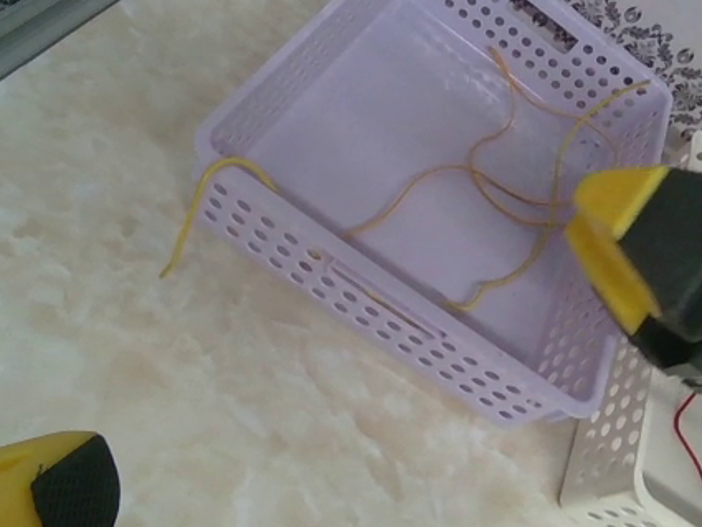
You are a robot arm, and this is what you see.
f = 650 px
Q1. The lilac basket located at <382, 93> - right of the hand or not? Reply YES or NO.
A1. NO

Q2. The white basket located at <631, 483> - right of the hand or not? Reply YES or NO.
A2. YES

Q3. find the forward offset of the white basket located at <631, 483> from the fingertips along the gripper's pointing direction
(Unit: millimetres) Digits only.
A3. 179

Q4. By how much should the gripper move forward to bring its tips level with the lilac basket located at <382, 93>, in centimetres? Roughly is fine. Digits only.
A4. 43

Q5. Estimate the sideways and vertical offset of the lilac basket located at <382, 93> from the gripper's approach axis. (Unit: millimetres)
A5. left: 42, down: 53

